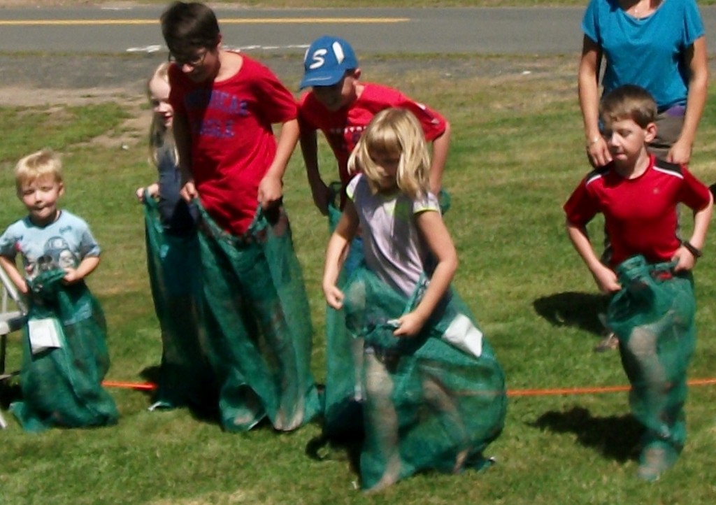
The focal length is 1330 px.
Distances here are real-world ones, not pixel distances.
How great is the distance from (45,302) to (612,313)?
230 centimetres

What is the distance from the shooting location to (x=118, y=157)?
11.7m

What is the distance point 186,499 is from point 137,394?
1.28 meters

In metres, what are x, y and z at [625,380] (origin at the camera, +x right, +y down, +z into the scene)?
(1.18, 0.56, 5.83)

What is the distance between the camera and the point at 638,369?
15.3 ft

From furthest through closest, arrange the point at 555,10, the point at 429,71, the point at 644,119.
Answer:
the point at 555,10 → the point at 429,71 → the point at 644,119

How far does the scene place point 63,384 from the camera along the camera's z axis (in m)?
5.50

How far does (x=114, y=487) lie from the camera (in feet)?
16.5

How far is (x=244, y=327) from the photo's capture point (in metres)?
5.38

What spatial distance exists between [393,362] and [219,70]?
1.36 m

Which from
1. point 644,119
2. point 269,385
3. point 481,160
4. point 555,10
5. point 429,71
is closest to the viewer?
point 644,119

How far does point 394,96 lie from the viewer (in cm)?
511

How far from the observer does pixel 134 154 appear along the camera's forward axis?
1171cm

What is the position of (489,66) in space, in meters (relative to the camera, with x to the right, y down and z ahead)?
(1.51, -2.15, 15.27)

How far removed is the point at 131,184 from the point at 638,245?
21.2ft

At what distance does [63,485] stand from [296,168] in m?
5.95

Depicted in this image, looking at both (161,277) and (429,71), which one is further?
(429,71)

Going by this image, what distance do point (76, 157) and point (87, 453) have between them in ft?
22.1

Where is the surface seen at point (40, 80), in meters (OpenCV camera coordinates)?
(-3.70, -2.00, 15.44)

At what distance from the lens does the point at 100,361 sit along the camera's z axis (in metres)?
5.57

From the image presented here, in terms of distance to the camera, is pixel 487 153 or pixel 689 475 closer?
pixel 689 475

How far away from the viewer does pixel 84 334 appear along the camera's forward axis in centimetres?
546

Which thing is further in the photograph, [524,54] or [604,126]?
[524,54]
